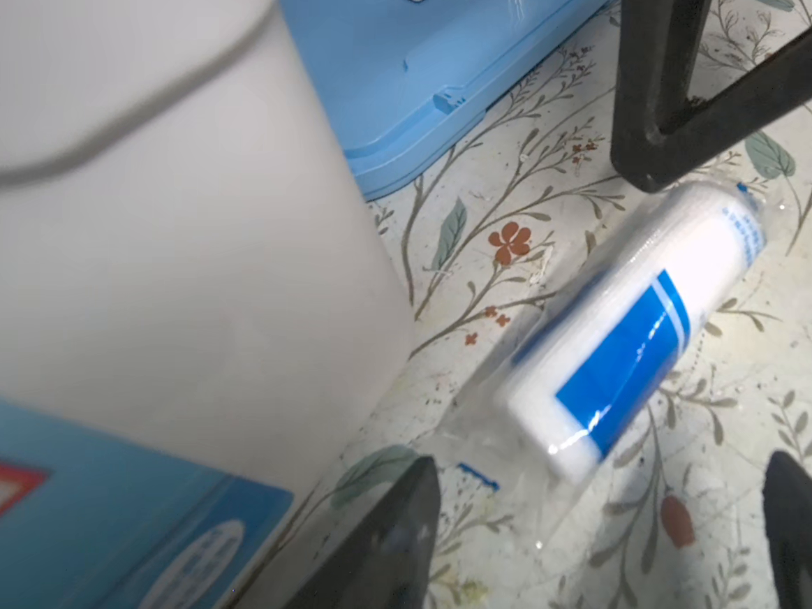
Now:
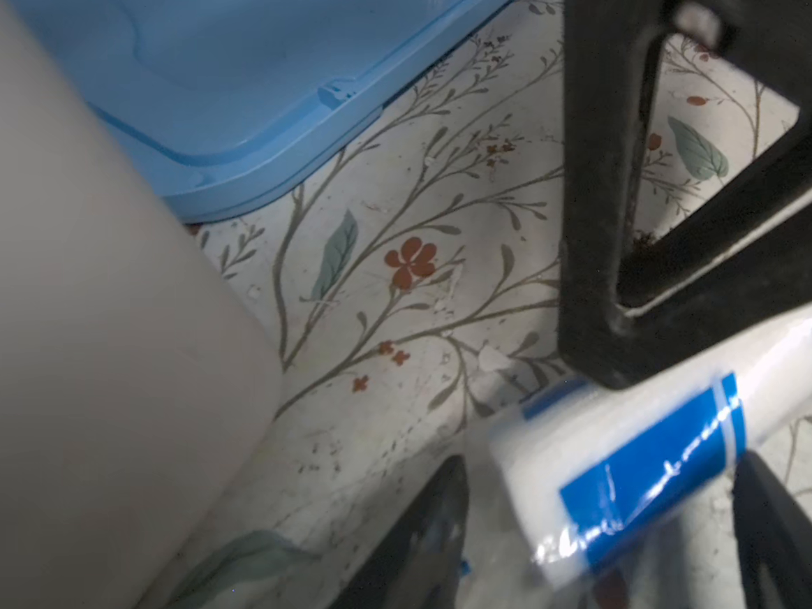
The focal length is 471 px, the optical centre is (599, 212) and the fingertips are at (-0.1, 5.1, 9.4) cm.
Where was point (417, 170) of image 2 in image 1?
[514, 165]
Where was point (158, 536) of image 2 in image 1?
[322, 442]
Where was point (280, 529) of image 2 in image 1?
[412, 445]
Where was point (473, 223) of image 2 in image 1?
[561, 212]
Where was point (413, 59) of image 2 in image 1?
[512, 69]
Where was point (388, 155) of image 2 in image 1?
[490, 152]
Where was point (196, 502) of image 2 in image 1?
[351, 419]
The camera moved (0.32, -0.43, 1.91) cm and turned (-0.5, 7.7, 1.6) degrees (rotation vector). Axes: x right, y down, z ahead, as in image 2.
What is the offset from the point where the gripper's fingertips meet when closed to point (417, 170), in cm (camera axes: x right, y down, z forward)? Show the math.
Same point in image 1: (514, 165)
Lens distortion: small
Corrected for the turn = (514, 165) rotated by (0.5, -7.7, -1.6) degrees = (445, 163)
Shift in x = 445 - 417 = 28 px
Pixels from centre = 445 - 599 = -154 px
Depth = (focal length × move right - pixels from centre × move ahead) / shift = (471 × 0.32 - (-154) × 1.91) / 28 = (150.72 - (-294.14)) / 28 = 444.86 / 28 = 15.9 cm
Right of the camera = (x - centre x) × depth / focal length = (417 - 599) × 15.9 / 471 = -6.1 cm
Down from the camera = (y - centre y) × depth / focal length = (170 - 212) × 15.9 / 471 = -1.4 cm
Offset = (right, down, depth) - fingertips = (-6.1, -1.4, 15.9) - (-0.1, 5.1, 9.4) = (-6.0, -6.5, 6.5) cm
Would the fingertips close on that exact spot? no
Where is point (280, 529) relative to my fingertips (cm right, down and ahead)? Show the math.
Same point in image 1: (412, 445)
Lens distortion: small
Corrected for the turn = (412, 445) rotated by (0.5, -7.7, -1.6) degrees = (342, 461)
Shift in y = 461 - 529 = -68 px
Pixels from centre = 461 - 212 = 249 px
Depth = (focal length × move down - pixels from centre × move ahead) / shift = (471 × (-0.43) - 249 × 1.91) / (-68) = (-202.53 - 475.59) / (-68) = -678.12 / (-68) = 10.0 cm
Right of the camera ≈ -6.8 cm
Down from the camera ≈ 6.3 cm
Offset = (right, down, depth) - fingertips = (-6.8, 6.3, 10.0) - (-0.1, 5.1, 9.4) = (-6.7, 1.2, 0.6) cm
Would the fingertips close on that exact spot? no
